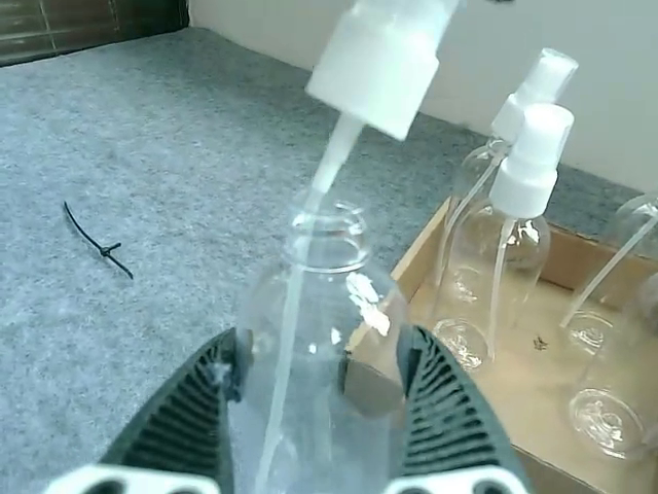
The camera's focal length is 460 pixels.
Query: What's the z-distance of the spot at pixel 60,386 from the camera in cm? Just the number.
Result: 23.0
Query: What's the distance from my viewpoint to the spot at pixel 472,180 in cm? Just the number.
Result: 25.4
Query: Depth to the spot at pixel 517,352, please. In cm, please. Just the number.
Result: 26.1
Query: From the camera's point of view, is the spot at pixel 561,157 or the spot at pixel 40,462 farther away?
Result: spot at pixel 561,157
